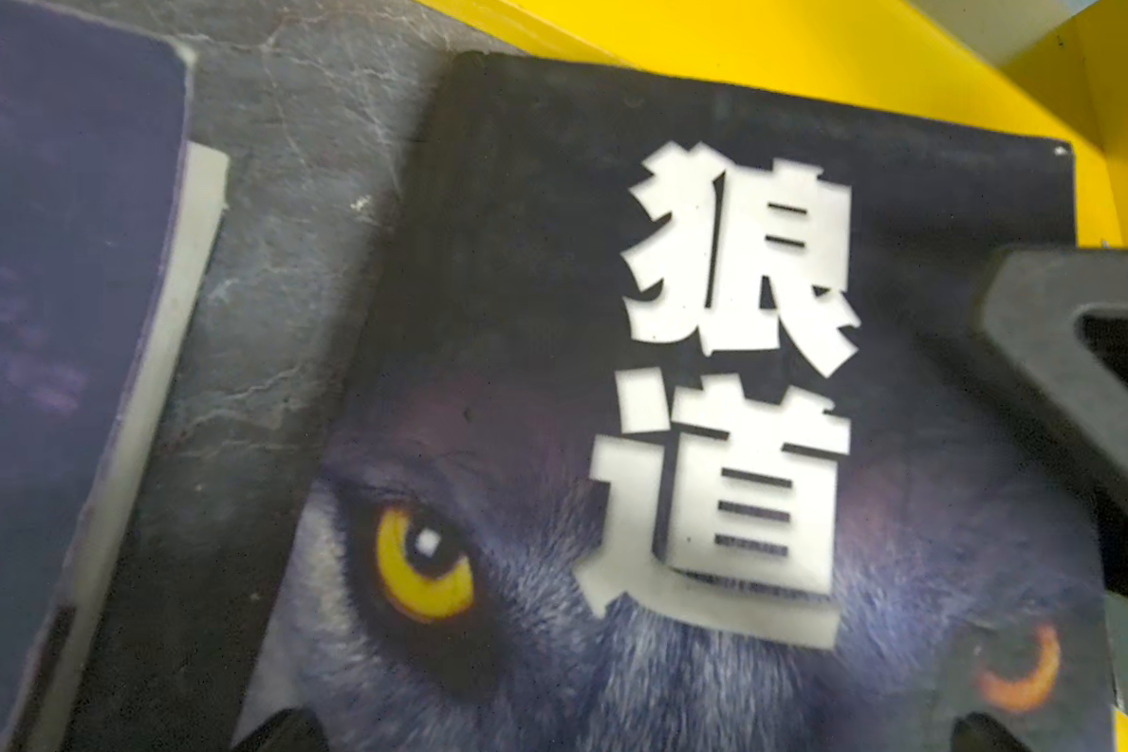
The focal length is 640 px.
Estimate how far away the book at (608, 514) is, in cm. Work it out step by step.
True span ≈ 14.4 cm
Edges: (302, 513), (1092, 517)
Span in the image = sqrt((1092 - 302)^2 + (517 - 513)^2) = 790 px
Depth = focal length * true span / span in the image = 640 * 14.4 / 790 = 11.7 cm
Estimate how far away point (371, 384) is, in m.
0.12
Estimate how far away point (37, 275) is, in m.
0.08
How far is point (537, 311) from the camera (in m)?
0.12
